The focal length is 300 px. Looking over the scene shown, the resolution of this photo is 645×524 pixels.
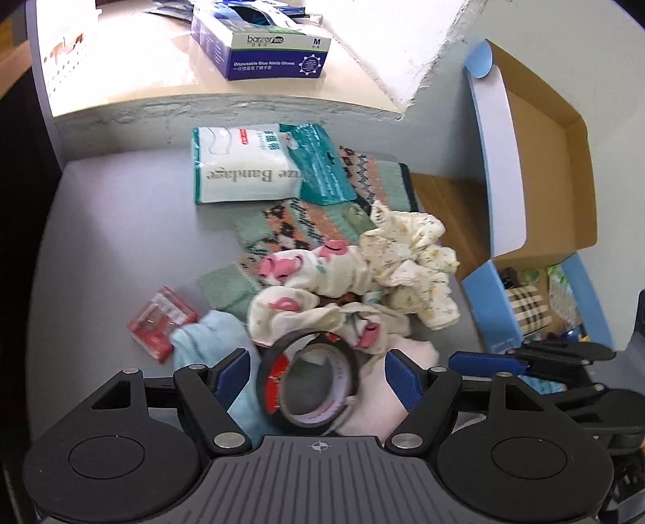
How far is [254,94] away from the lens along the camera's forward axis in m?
0.273

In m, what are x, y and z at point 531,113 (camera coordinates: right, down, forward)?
(0.321, -0.257, 0.321)

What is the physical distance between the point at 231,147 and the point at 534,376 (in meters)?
0.305

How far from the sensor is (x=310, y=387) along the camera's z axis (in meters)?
0.201

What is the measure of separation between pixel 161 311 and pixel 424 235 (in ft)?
0.699

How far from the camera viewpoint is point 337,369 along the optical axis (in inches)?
7.78

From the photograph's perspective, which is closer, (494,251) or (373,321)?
(373,321)

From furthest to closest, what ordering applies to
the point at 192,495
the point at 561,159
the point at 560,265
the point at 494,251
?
the point at 560,265 → the point at 561,159 → the point at 494,251 → the point at 192,495

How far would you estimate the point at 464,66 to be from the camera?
0.869ft

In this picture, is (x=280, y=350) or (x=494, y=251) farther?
(x=494, y=251)

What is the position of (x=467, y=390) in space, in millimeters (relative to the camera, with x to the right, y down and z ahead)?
(50, 37, 89)

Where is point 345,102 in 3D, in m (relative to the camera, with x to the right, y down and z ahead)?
(0.030, -0.210, 0.309)

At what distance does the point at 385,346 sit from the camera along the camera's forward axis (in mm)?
221

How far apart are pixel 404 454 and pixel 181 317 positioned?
0.166 m

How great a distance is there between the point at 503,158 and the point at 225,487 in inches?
13.53

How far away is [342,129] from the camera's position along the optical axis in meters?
0.341

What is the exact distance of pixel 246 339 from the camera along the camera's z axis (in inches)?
7.33

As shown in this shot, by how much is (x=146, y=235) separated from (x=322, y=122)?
236mm

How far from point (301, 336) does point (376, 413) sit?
75 mm

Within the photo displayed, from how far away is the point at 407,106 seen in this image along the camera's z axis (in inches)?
12.85

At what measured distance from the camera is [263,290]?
203mm

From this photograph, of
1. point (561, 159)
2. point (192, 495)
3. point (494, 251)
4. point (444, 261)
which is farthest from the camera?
point (561, 159)

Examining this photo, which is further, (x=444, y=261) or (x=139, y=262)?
(x=444, y=261)
